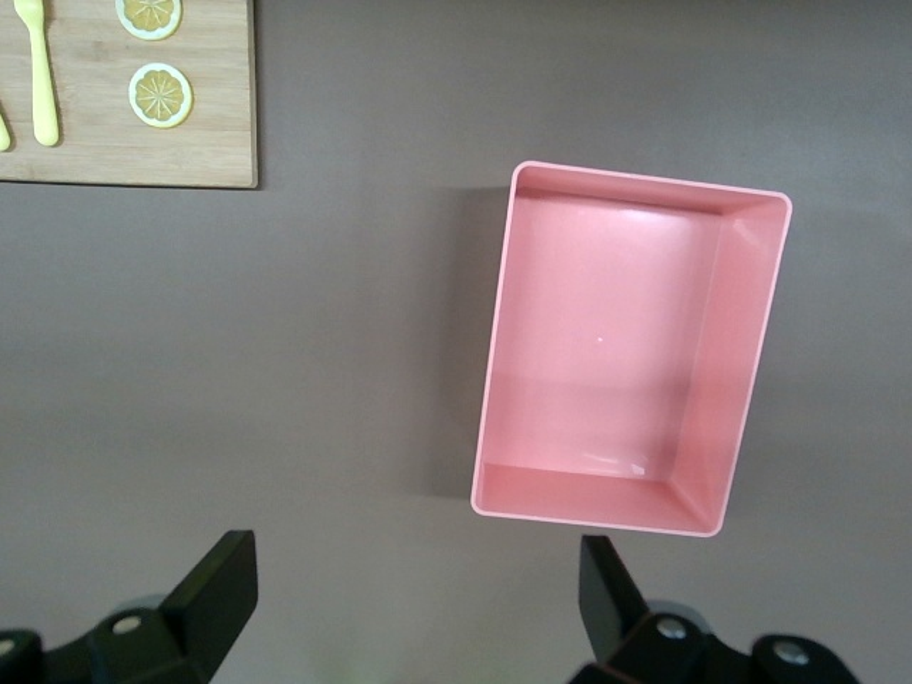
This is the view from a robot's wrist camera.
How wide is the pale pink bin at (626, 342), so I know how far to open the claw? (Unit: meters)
~0.254 meters.
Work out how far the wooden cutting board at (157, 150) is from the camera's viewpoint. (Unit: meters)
~0.540 meters.
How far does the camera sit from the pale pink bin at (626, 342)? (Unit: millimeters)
~585 millimeters.
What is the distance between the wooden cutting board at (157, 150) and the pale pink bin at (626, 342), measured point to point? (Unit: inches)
~20.2 inches.
